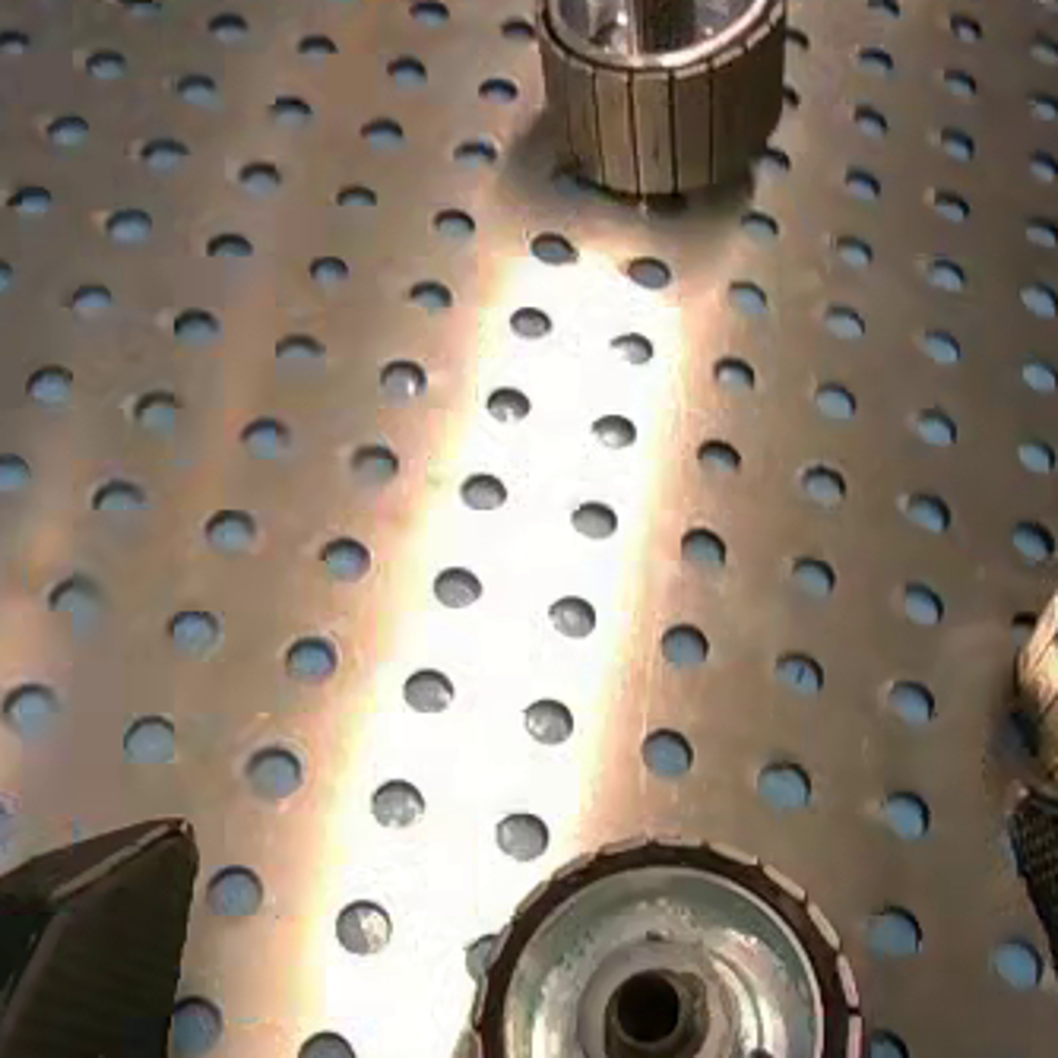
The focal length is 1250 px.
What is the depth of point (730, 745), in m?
0.16
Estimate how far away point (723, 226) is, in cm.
20.0
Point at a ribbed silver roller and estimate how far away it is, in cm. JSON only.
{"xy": [663, 14], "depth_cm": 19.2}
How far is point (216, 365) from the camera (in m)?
0.18
